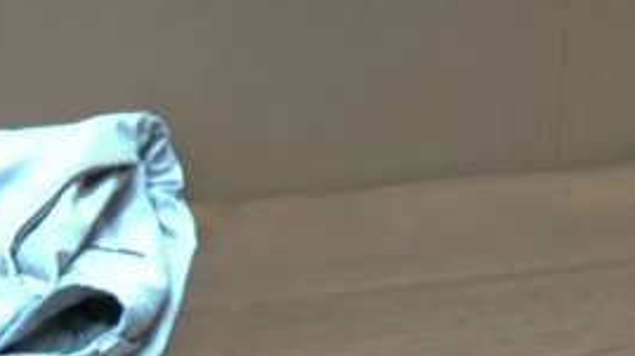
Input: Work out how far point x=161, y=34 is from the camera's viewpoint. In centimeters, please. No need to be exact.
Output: 58 cm
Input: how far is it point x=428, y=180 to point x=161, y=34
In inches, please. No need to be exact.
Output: 9 in
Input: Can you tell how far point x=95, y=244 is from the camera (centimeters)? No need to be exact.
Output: 49 cm
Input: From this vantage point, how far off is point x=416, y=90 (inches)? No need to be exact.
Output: 24 in
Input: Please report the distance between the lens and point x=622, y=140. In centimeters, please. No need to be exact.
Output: 63 cm
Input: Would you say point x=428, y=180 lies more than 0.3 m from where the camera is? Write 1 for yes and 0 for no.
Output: 1
